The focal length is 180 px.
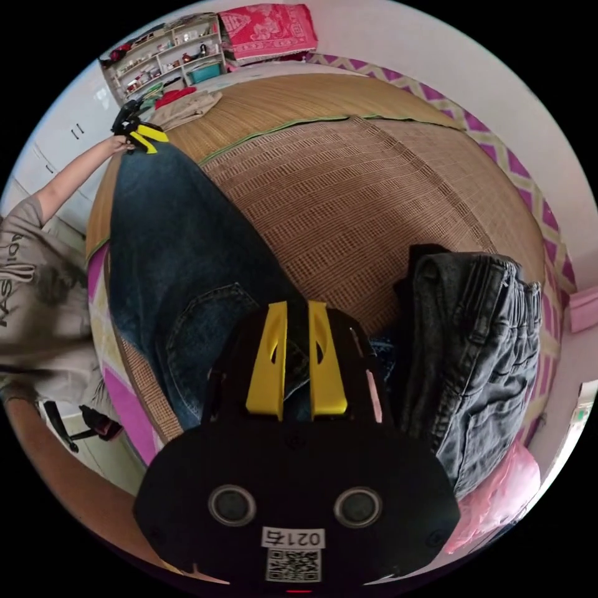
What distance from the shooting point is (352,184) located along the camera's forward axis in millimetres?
335

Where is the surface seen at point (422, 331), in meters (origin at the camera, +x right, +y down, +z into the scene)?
(0.144, 0.032, 0.182)

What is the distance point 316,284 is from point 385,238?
0.171 meters

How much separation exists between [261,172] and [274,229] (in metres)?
0.174

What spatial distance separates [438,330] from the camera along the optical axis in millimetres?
167

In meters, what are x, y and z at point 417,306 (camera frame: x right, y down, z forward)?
(0.141, 0.003, 0.189)

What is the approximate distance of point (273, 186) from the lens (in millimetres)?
328

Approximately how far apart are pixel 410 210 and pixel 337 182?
7.00 inches

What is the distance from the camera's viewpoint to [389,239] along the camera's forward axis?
1.008ft

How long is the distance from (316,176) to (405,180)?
0.794ft

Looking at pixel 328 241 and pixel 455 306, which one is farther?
pixel 328 241

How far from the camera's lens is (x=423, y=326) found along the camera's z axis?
0.583 ft

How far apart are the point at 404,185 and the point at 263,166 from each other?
0.352m

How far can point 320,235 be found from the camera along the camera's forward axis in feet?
0.998

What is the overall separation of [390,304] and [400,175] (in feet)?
1.196

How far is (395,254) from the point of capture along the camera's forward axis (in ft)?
0.986

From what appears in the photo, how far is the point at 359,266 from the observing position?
294 mm

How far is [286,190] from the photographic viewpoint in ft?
1.069

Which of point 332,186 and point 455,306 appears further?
point 332,186

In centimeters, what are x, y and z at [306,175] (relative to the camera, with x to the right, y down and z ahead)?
(1.2, -28.8, 33.7)
